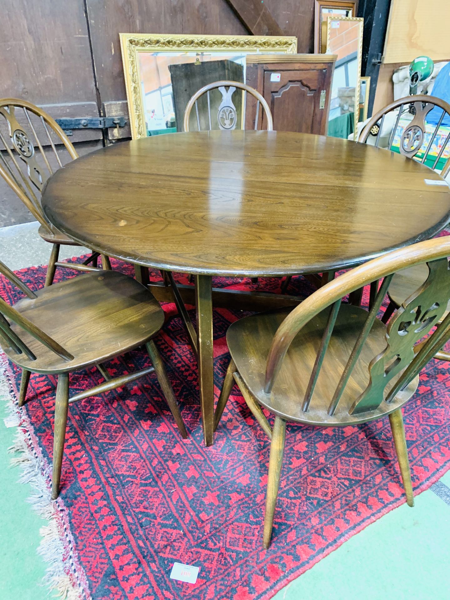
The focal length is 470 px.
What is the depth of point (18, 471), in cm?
136.5
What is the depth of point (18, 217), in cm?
269.8
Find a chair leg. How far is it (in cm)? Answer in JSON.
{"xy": [273, 476], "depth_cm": 117.1}
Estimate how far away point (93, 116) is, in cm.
268.7
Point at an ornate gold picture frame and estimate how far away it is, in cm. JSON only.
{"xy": [183, 48], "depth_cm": 277.8}
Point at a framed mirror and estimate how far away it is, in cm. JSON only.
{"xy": [182, 72], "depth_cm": 281.4}
